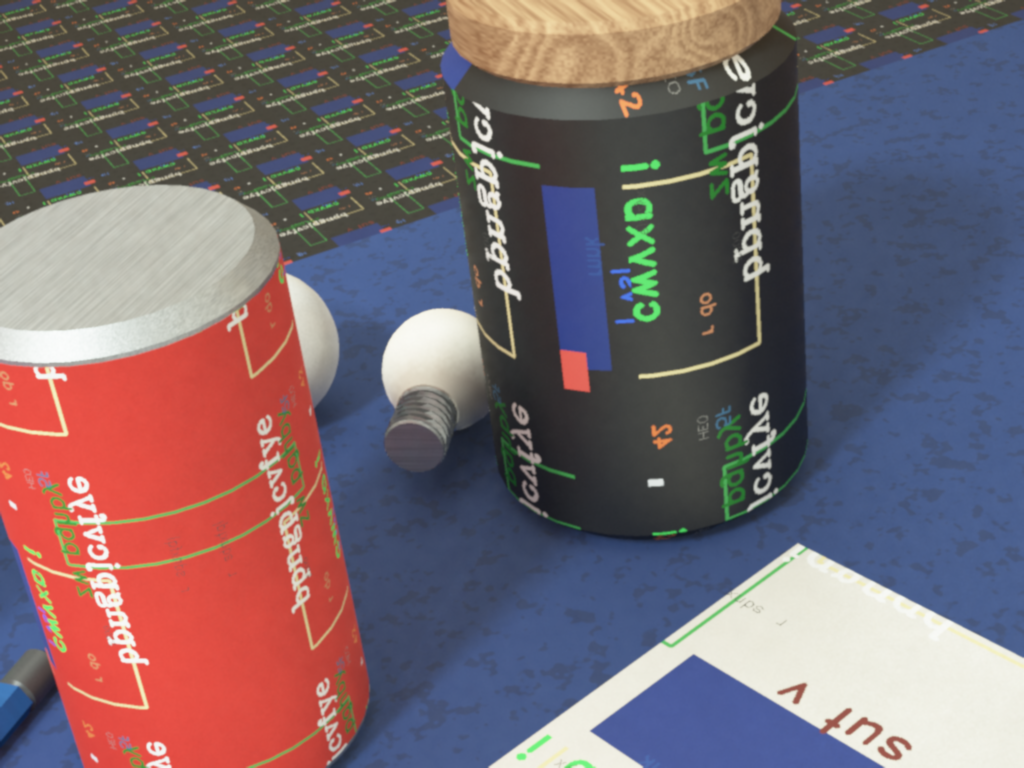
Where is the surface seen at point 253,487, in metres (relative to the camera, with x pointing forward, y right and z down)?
(0.344, -0.050, 0.020)

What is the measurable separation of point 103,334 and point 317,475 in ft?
0.209

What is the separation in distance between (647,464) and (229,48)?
9.622 feet

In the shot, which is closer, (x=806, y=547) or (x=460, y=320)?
(x=806, y=547)

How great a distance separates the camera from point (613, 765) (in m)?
0.383

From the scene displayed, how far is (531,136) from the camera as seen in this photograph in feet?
1.275

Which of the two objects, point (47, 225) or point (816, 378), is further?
point (816, 378)

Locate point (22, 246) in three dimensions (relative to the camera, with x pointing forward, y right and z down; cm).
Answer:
(34.9, -9.6, -2.7)

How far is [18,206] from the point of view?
2766mm

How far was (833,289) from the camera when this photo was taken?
54.2cm

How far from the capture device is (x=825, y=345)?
0.516m

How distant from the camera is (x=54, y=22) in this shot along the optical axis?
3466mm

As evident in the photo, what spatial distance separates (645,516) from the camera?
0.437m

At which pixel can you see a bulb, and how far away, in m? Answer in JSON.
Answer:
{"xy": [432, 386], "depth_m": 0.473}

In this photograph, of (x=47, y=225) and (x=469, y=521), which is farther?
(x=469, y=521)

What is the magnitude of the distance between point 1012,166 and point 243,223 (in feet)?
1.098

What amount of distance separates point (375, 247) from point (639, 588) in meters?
0.206

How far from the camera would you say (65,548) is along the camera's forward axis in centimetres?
34.2
